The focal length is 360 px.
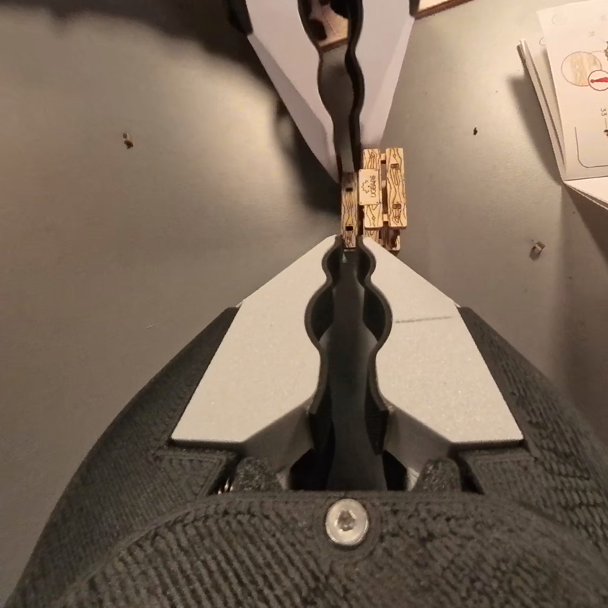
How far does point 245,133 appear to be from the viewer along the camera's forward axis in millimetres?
182

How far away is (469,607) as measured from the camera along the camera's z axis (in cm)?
4.4

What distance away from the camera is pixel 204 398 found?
0.254ft

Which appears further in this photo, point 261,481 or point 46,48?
point 46,48

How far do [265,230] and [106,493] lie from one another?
0.400 feet

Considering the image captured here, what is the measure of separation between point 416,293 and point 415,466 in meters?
0.045

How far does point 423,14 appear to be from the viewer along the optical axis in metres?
0.181

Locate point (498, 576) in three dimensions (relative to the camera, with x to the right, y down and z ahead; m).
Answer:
(0.025, 0.034, 0.045)

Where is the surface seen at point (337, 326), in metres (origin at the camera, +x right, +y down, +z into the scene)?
(0.015, 0.008, 0.150)

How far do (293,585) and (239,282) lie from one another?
12.6cm

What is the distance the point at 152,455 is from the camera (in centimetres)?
6.9

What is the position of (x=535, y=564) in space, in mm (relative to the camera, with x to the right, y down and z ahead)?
(30, 33, 46)

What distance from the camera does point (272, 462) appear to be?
0.073 m

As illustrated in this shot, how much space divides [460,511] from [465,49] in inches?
8.51

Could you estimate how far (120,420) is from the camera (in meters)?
0.076

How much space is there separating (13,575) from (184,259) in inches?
4.96

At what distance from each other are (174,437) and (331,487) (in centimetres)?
8.5

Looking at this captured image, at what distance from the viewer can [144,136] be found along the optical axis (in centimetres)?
19.2

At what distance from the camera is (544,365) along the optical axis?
132 mm
